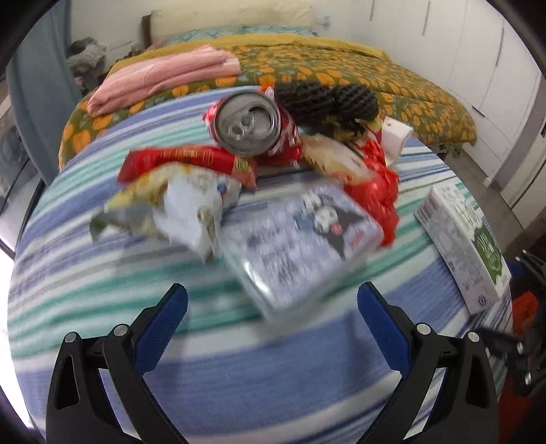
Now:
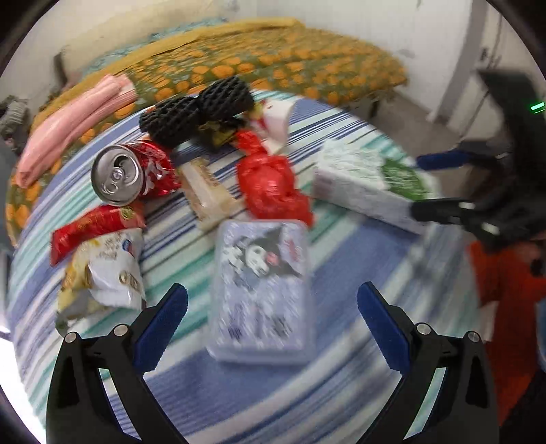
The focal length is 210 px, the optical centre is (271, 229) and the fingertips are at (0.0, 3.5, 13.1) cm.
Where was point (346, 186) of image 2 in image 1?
[445, 217]
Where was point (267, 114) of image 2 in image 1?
[386, 129]
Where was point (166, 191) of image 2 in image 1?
[290, 160]
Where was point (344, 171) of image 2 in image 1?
[451, 204]
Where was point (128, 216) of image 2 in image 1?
[242, 167]
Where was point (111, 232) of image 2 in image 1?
[212, 169]
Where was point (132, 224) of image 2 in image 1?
[240, 176]
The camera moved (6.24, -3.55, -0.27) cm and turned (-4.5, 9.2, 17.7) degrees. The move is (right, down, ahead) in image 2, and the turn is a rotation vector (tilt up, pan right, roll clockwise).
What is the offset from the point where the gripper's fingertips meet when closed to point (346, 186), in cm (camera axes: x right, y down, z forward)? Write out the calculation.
Same point in image 1: (445, 217)
Lens distortion: too large to triangulate
Depth by eye ≈ 15.6 cm
Right of the camera ≈ 5.9 cm
Down from the camera ≈ -3.4 cm
From the fingertips = (right, down, depth) - fingertips = (5.9, -3.4, 15.6) - (0.0, 3.5, 13.1) = (5.9, -6.9, 2.5) cm
Would the fingertips close on that exact spot? no
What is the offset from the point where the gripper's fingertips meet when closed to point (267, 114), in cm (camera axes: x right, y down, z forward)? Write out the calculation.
Same point in image 1: (386, 129)
Lens distortion: too large to triangulate
Depth by eye ≈ 20.3 cm
Right of the camera ≈ -0.5 cm
Down from the camera ≈ -12.5 cm
From the fingertips = (right, down, depth) - fingertips = (-0.5, -12.5, 20.3) - (0.0, 3.5, 13.1) = (-0.5, -16.0, 7.2) cm
Would the fingertips close on that exact spot? no
